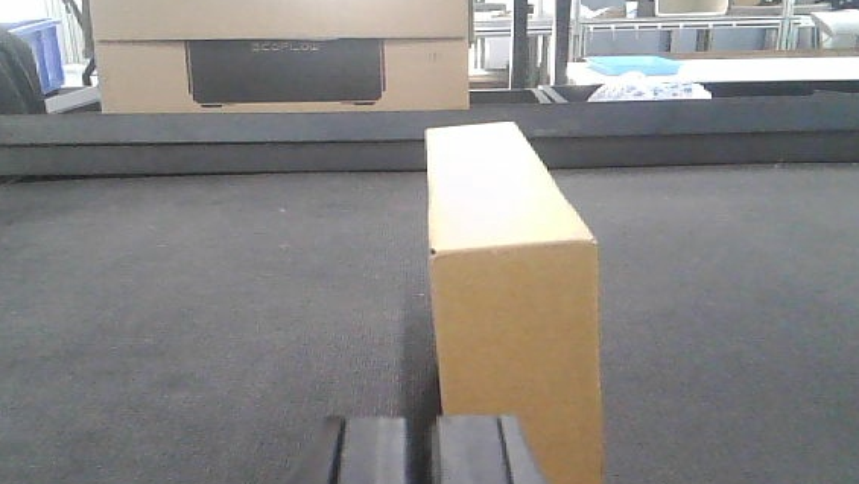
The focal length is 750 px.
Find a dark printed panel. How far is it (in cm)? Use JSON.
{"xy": [286, 72], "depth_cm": 94.9}
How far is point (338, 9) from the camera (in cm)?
92.7
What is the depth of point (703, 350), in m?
0.490
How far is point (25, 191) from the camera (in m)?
0.936
